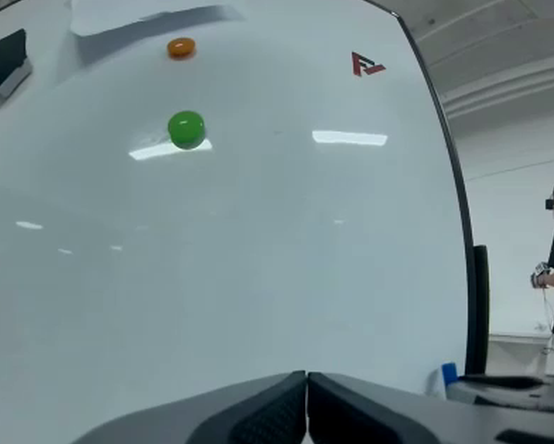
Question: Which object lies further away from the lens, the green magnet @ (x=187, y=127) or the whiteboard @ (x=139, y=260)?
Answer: the green magnet

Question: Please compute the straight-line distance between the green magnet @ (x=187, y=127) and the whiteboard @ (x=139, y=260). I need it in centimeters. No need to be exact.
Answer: about 11 centimeters

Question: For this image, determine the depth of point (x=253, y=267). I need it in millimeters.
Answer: about 161 millimeters

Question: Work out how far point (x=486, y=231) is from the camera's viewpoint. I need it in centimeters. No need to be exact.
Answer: about 158 centimeters

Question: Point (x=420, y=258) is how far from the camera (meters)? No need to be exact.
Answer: about 0.20 meters

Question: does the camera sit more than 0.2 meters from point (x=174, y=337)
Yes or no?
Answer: no

